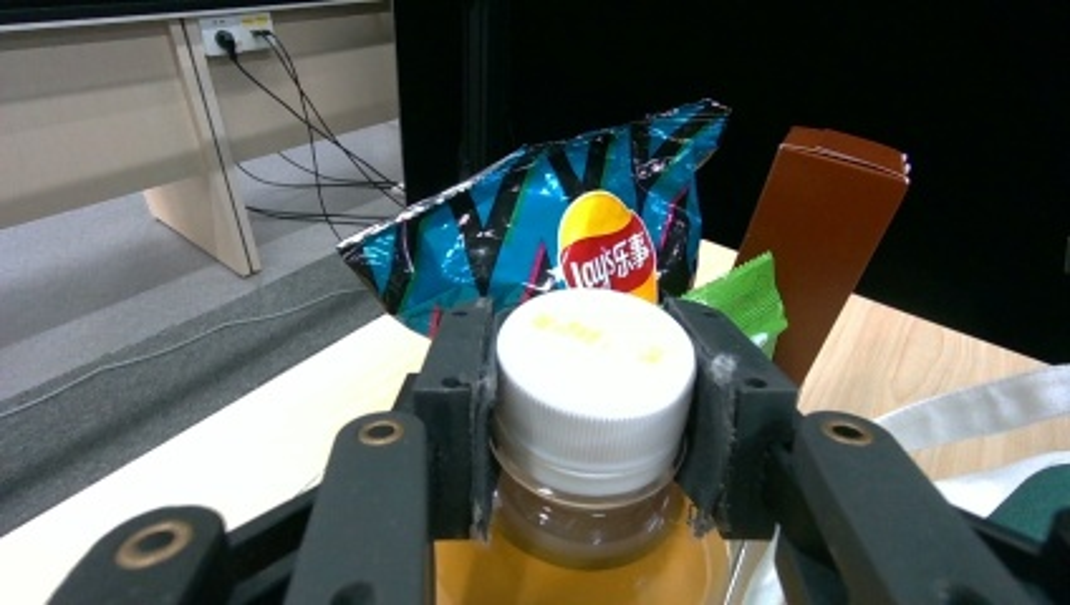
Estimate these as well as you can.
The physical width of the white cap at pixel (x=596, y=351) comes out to 2.8 centimeters.
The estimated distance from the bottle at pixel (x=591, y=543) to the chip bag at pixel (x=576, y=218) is 13.3 centimeters.
